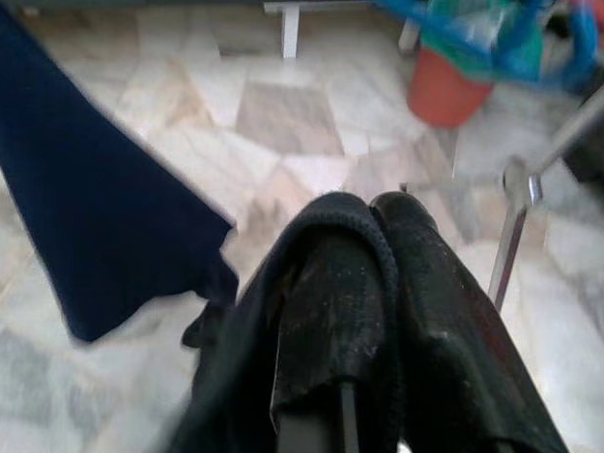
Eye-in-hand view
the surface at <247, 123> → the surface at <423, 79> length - 0.473 m
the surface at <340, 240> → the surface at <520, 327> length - 0.921 m
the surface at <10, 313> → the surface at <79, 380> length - 0.193 m
